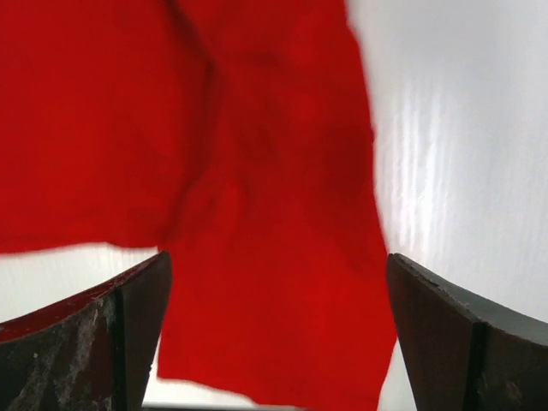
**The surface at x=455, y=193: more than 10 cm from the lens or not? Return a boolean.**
True

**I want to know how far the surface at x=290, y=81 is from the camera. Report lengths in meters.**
About 0.212 m from the camera.

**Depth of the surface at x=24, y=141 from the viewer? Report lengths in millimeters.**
Approximately 247 mm.

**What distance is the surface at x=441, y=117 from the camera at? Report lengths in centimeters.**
Somewhere near 20.7 cm.

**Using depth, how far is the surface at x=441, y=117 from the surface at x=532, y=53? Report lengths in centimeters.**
I get 5.5 cm.

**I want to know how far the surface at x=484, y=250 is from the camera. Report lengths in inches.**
Maybe 8.8 in.

